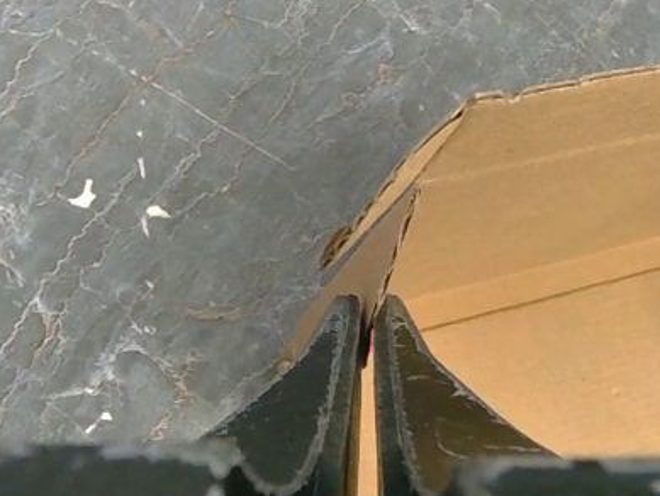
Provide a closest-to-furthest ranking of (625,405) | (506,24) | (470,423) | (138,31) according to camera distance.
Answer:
(470,423)
(138,31)
(625,405)
(506,24)

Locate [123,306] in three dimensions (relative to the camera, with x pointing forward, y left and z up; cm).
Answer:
(25.7, 7.0, -2.0)

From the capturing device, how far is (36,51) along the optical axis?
268 mm

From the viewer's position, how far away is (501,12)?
13.52 inches

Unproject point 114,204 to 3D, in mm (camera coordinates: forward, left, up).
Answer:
(264, 76, 15)

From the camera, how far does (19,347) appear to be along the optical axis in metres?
0.24

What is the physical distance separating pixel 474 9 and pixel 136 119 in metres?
0.17

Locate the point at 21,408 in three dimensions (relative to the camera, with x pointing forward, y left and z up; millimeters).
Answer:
(240, 97, -51)

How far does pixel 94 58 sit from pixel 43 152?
4.1 cm

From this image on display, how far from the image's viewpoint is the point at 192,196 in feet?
0.90

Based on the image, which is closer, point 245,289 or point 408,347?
point 408,347

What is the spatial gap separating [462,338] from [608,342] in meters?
0.07

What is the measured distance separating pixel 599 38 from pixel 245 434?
338 millimetres

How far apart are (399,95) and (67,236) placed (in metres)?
0.15

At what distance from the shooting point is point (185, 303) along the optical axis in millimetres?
264

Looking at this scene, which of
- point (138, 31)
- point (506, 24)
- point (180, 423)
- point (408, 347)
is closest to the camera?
point (408, 347)

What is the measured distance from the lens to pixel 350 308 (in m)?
0.14

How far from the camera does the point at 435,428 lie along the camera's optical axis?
0.273 feet

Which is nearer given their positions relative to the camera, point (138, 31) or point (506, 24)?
point (138, 31)

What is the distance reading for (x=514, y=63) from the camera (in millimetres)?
338

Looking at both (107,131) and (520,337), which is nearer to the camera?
(107,131)

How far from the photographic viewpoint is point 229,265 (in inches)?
10.71

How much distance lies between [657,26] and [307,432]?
0.37 meters
